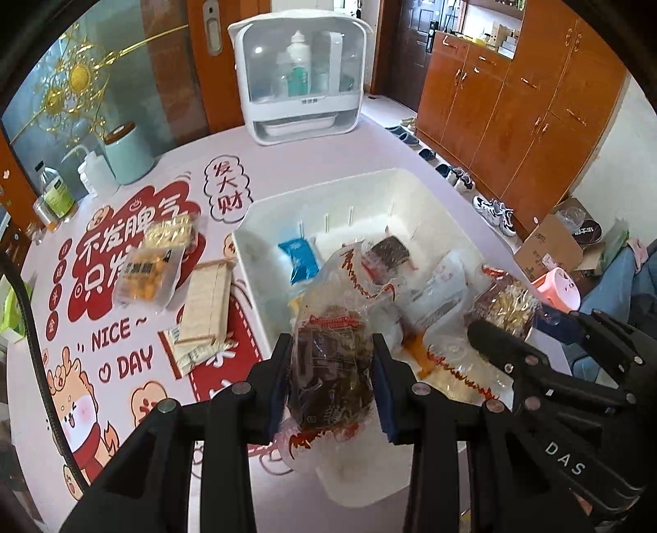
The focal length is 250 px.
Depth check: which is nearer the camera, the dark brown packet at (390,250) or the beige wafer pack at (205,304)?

beige wafer pack

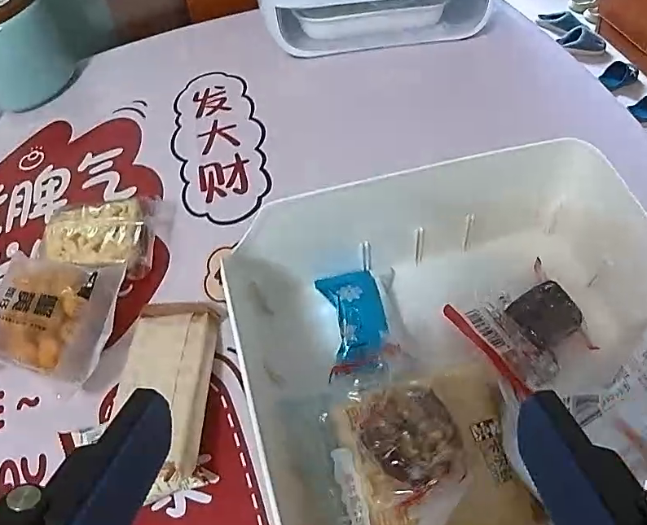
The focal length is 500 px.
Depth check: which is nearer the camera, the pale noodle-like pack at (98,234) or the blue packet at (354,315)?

blue packet

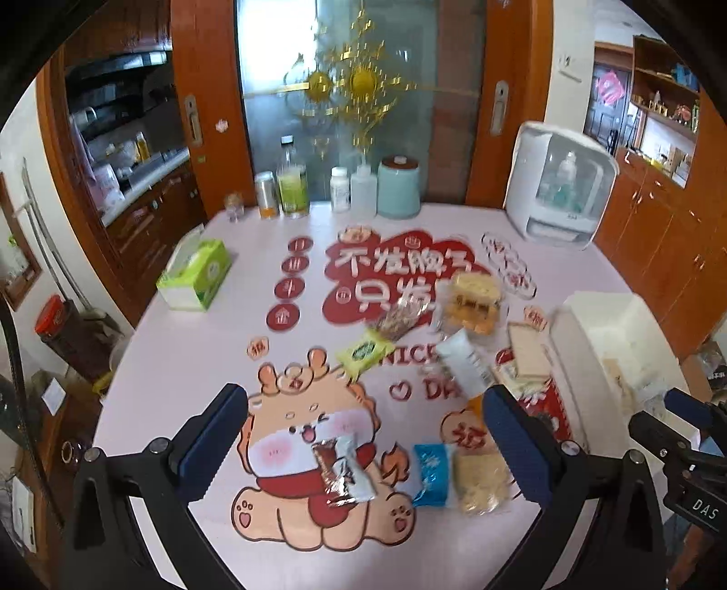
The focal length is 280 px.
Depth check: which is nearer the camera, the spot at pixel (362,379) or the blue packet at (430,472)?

blue packet at (430,472)

